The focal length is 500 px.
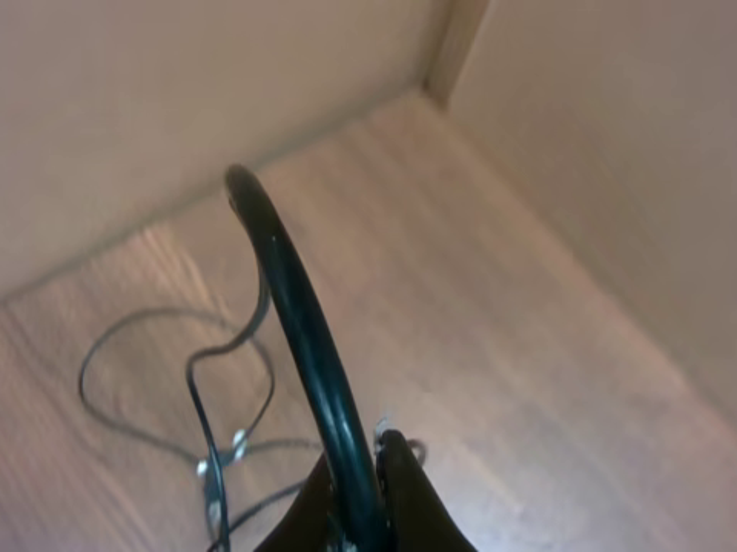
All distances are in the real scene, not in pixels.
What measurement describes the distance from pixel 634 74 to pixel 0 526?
0.68 metres

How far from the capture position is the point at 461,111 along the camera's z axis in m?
0.64

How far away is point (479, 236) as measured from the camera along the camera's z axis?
1.979ft

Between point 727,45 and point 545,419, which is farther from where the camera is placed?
point 545,419

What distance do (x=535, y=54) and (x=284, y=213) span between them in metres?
0.32

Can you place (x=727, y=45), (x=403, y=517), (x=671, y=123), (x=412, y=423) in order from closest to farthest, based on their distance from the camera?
(x=403, y=517)
(x=727, y=45)
(x=671, y=123)
(x=412, y=423)

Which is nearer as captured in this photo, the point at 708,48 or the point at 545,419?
the point at 708,48

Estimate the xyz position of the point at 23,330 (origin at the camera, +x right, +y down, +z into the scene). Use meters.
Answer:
(-0.338, 0.054, 0.492)

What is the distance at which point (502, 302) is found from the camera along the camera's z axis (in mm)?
571

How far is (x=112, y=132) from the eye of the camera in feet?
1.42

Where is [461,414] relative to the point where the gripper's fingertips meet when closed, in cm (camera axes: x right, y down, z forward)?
(9.5, 11.0, 41.8)

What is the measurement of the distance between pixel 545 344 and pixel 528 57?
310 mm

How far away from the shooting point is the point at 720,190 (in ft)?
1.40

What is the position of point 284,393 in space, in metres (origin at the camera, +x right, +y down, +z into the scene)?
(-0.083, 0.117, 0.500)

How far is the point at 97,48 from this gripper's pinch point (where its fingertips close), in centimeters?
38.8

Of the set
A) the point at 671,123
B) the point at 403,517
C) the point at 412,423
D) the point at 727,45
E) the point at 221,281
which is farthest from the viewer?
the point at 221,281

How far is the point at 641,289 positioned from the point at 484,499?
29.0 centimetres

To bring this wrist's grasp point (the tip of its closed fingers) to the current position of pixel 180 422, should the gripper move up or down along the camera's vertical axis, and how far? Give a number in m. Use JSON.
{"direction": "down", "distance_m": 0.106}

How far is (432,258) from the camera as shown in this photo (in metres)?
0.58

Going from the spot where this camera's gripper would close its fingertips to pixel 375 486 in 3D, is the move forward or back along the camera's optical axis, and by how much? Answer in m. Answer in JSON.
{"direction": "back", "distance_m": 0.027}

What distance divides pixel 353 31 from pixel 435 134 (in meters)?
0.18

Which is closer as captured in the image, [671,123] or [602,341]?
[671,123]

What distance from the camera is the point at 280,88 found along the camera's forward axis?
52.7 cm

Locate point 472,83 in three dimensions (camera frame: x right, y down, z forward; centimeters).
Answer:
(12.6, -23.3, 60.2)

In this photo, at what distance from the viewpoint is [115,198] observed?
0.50 m

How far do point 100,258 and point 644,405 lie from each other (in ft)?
2.00

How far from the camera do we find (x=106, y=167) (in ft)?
1.50
